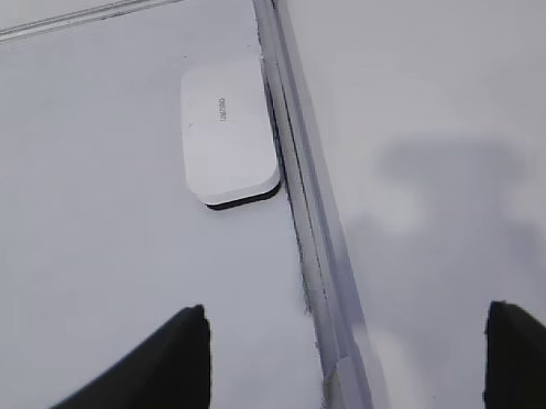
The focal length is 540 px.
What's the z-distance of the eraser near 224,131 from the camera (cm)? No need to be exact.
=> 38 centimetres
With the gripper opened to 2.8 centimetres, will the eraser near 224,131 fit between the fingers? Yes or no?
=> no
